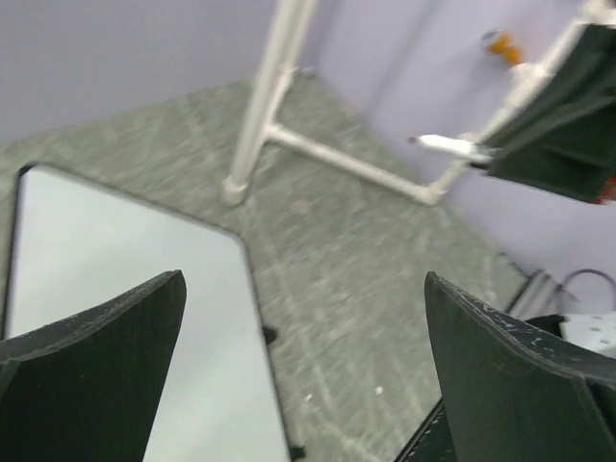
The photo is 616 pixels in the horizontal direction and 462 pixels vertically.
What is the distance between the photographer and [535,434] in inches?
2.76

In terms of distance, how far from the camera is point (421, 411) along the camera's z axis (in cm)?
58.7

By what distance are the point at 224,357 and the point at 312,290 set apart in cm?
20.8

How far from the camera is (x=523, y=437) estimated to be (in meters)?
0.075

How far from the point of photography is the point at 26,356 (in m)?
0.074

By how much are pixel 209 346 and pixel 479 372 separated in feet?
1.350

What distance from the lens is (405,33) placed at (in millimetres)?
839

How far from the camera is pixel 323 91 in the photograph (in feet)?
3.209

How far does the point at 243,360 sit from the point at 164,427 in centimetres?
13.9

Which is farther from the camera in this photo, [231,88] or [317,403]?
[231,88]

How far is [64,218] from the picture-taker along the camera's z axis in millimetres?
403

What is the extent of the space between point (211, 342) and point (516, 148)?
0.373 metres

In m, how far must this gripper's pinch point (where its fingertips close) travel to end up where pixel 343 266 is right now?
0.551

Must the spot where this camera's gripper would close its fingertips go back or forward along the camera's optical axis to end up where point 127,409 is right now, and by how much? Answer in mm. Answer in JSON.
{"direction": "back", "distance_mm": 44}

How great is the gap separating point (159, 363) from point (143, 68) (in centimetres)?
70.1

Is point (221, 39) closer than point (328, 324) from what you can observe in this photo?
No

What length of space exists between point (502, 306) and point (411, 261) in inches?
7.64

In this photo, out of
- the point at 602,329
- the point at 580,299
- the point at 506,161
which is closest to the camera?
the point at 506,161

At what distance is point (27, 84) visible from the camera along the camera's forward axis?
0.594 metres

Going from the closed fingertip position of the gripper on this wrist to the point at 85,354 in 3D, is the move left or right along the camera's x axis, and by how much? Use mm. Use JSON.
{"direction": "left", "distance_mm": 45}

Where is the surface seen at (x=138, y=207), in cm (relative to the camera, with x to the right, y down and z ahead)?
(-19.5, -2.7, 48.4)

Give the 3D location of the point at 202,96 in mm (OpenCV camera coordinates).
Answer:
(-208, -266, 829)

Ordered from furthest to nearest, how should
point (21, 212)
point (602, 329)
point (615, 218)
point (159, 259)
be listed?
point (615, 218)
point (602, 329)
point (159, 259)
point (21, 212)

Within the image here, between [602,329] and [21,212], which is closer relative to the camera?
[21,212]

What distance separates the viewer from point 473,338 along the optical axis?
0.323 ft

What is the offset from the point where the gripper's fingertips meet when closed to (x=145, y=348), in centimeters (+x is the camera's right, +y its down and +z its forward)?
(-4.4, 1.4, -3.3)

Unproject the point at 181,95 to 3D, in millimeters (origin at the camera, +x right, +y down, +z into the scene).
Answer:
(-244, -262, 811)
